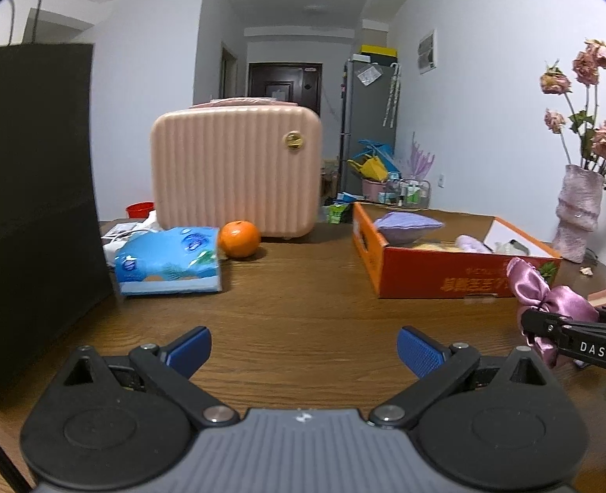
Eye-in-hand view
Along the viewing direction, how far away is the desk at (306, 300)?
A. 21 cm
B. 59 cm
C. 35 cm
C.
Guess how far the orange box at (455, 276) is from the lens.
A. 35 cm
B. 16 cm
A.
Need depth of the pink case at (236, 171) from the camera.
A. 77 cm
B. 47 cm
B.
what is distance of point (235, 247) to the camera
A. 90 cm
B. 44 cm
B.
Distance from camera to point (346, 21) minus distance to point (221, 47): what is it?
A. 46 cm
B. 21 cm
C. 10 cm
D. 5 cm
A.
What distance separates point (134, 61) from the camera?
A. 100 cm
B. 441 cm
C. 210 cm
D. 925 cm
C.
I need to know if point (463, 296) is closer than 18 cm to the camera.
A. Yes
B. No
B.
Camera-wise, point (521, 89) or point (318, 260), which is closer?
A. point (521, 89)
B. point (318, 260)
B.
